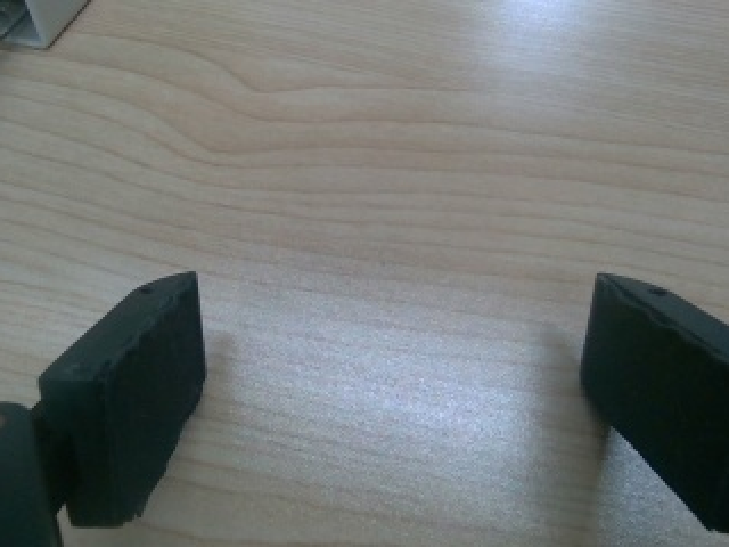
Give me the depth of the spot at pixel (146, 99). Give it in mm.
142 mm.

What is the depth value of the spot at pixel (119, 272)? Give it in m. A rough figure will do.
0.12 m.

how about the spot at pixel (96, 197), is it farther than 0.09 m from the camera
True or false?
True.

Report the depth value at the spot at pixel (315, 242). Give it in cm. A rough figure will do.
12 cm.

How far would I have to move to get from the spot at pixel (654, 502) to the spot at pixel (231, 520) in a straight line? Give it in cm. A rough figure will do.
8 cm.

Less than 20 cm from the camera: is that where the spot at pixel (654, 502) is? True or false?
True.

